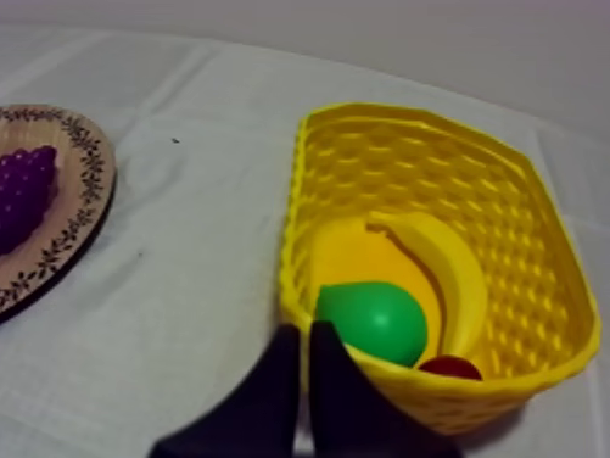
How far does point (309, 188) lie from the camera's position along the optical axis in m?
0.332

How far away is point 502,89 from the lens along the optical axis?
60.5 centimetres

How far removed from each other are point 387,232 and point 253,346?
150 millimetres

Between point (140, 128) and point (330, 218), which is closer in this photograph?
point (330, 218)

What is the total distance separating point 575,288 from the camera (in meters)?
0.247

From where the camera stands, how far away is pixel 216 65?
57.2 cm

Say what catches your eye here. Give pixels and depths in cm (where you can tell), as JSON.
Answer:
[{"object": "small red fruit", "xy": [451, 367]}, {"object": "round green pear", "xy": [374, 319], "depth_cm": 26.6}, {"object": "curved yellow toy banana", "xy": [445, 262], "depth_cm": 35.1}]

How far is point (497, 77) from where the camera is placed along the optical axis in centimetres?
59.7

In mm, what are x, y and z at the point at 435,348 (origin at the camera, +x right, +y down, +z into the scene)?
(91, 84, 316)

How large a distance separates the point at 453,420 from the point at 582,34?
0.571 metres

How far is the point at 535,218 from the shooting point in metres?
0.309

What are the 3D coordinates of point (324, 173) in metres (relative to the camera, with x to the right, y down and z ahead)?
(0.014, -0.041, 0.348)

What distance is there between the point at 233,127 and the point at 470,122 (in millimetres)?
296

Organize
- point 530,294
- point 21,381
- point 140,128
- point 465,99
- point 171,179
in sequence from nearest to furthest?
1. point 21,381
2. point 530,294
3. point 171,179
4. point 140,128
5. point 465,99

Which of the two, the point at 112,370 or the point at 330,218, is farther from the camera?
the point at 330,218

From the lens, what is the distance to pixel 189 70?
1.823ft

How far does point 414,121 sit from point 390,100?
0.784 ft

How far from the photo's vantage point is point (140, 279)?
1.079ft
